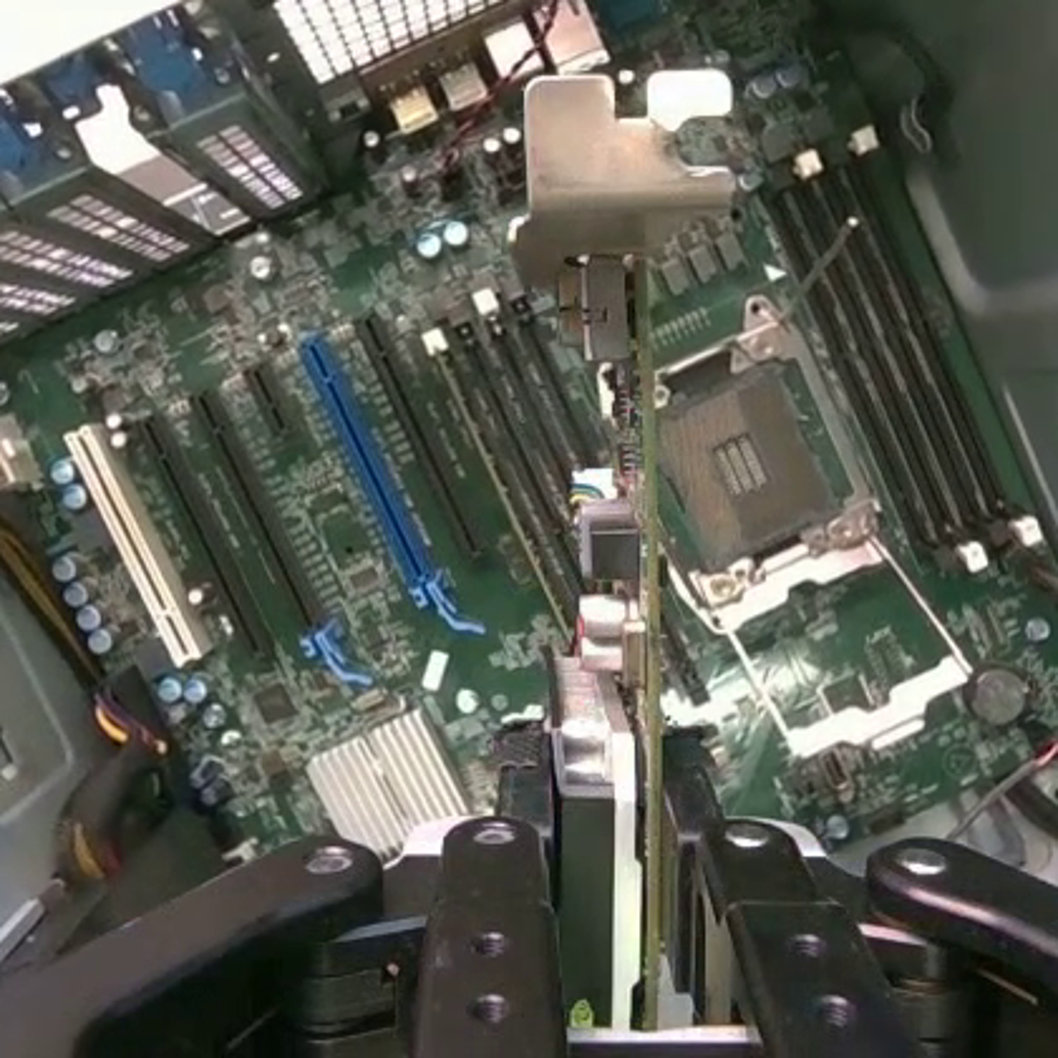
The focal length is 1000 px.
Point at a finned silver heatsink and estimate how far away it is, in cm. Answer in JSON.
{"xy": [384, 782], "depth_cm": 34.3}
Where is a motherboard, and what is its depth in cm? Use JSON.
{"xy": [323, 447], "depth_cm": 33.9}
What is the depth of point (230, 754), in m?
0.344
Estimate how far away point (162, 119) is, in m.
0.227
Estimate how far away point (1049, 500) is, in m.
0.341
